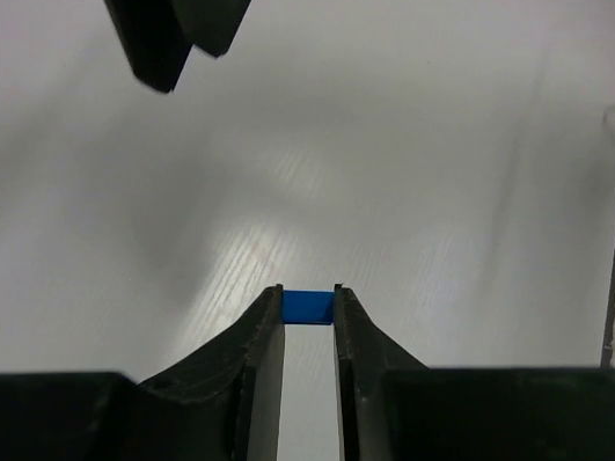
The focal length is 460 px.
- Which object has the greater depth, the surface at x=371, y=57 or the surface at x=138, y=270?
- the surface at x=371, y=57
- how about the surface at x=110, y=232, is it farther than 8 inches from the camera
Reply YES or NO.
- YES
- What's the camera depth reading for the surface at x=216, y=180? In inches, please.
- about 13.9 inches
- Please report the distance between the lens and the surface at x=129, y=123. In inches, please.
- about 14.0 inches
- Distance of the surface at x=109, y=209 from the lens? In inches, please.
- about 12.9 inches
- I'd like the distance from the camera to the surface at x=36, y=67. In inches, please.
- about 14.0 inches
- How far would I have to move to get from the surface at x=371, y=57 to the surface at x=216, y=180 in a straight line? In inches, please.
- about 7.8 inches
